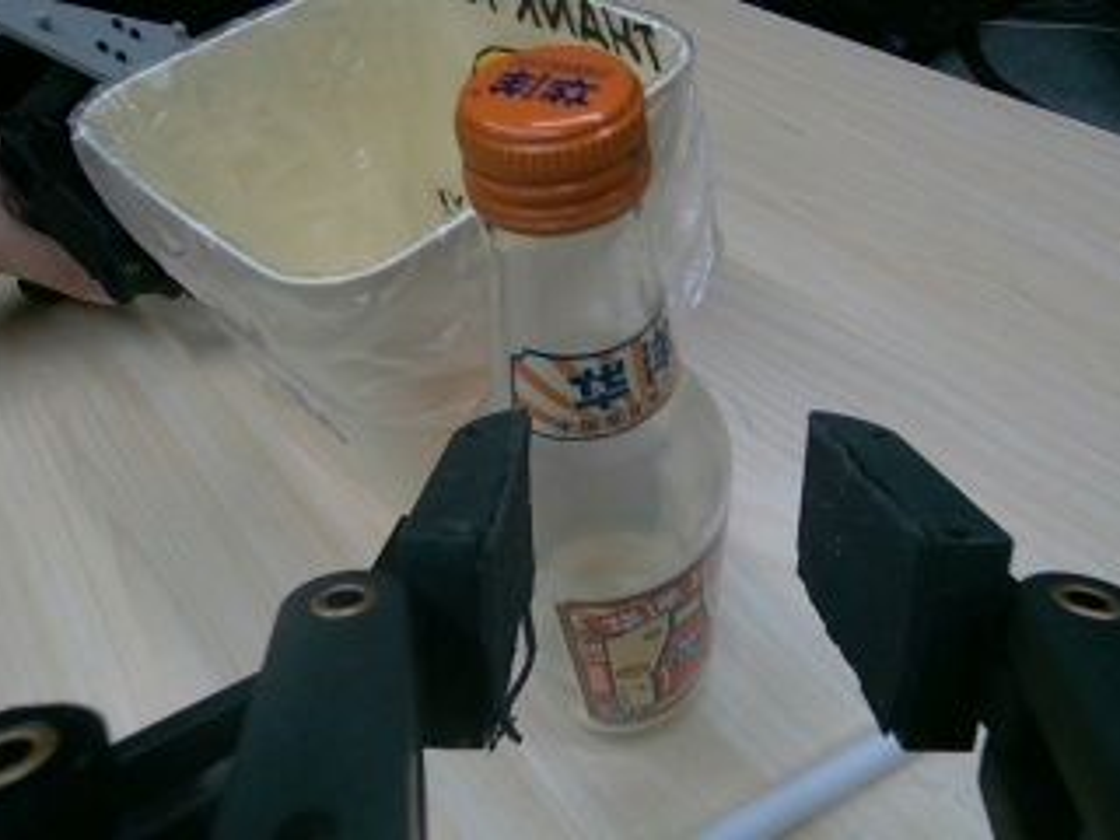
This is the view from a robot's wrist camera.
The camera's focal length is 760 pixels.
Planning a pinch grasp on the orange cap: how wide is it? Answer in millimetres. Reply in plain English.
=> Close to 25 millimetres.
